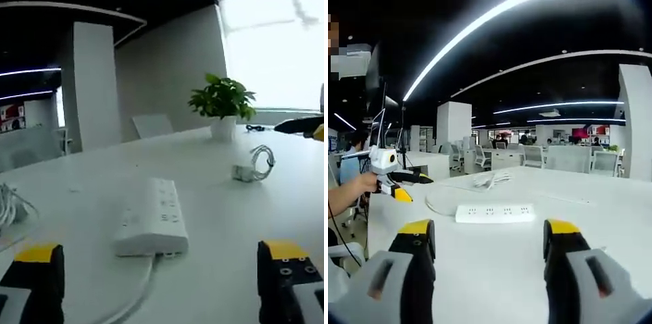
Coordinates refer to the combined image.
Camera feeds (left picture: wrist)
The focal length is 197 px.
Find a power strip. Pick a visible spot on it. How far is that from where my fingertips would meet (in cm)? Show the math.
Where the fingertips would meet: pixel (153, 231), depth ≈ 12.4 cm
Power strip: pixel (152, 216), depth ≈ 25.9 cm
Ahead = object depth − fingertip depth = 25.9 − 12.4 = 13.5 cm
Right of the fingertips ≈ -0.5 cm
Down from the fingertips ≈ 3.3 cm
Straight-line distance = √(ahead² + right² + down²) = √(13.5² + (-0.5)² + 3.3²) = 13.9 cm
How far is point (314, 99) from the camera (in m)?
1.715
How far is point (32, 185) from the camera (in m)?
0.523
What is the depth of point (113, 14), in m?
2.607
